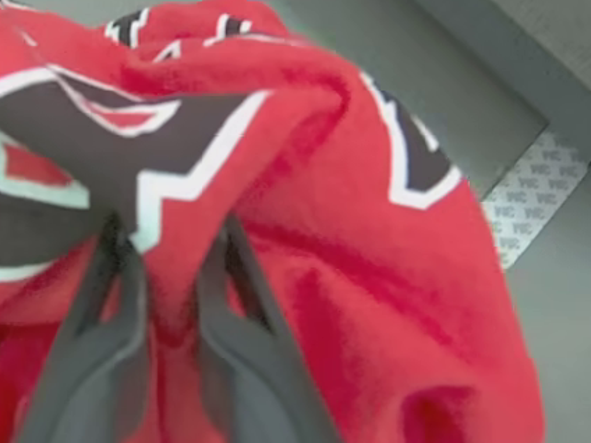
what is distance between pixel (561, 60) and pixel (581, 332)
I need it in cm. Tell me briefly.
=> The distance separating pixel (561, 60) and pixel (581, 332) is roughly 19.4 cm.
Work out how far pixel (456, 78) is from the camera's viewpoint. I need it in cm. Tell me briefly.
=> Looking through the camera, pixel (456, 78) is about 53.7 cm away.
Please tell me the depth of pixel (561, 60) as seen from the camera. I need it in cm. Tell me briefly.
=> Pixel (561, 60) lies at roughly 40.3 cm from the camera.
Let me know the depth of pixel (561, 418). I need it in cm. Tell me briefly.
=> Relative to the camera, pixel (561, 418) sits at a depth of 47.2 cm.
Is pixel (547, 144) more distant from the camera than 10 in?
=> Yep.
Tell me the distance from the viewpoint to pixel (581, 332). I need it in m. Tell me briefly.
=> In this image, the depth of pixel (581, 332) is roughly 0.499 m.
